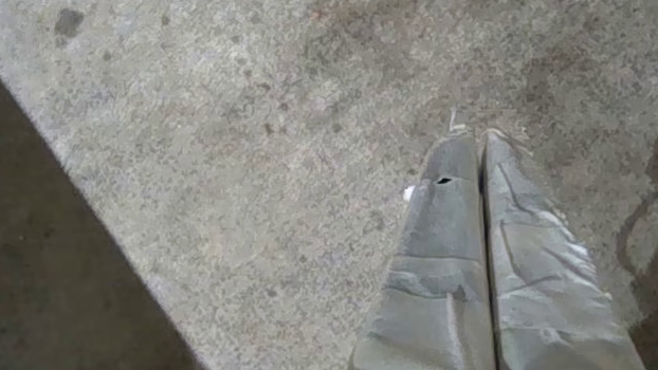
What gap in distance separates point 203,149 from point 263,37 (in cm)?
9.9

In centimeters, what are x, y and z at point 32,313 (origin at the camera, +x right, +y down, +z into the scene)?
(-23.9, 10.5, 58.9)

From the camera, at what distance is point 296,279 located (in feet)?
1.81

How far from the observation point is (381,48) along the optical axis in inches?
20.25

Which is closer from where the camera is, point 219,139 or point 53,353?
point 219,139

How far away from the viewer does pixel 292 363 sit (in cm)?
56.2

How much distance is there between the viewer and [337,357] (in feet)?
1.82

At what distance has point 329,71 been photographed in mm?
523

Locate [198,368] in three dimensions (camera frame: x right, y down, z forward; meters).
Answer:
(-0.104, 0.150, 0.575)

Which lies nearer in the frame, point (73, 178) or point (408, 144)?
point (408, 144)

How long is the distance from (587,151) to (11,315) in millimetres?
482

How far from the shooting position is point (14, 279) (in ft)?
1.93

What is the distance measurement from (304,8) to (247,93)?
78 mm

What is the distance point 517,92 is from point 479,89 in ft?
0.10

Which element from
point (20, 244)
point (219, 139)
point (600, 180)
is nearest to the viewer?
point (600, 180)

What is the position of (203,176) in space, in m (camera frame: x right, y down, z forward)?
(-0.096, -0.007, 0.550)

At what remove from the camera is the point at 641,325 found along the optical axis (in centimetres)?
51.6

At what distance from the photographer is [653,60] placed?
48.5 cm

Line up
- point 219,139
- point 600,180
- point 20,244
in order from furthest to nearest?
point 20,244, point 219,139, point 600,180

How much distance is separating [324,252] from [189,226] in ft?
0.36

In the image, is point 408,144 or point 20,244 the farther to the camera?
point 20,244

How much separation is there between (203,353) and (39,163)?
19.9 centimetres

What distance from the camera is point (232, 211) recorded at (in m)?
0.55
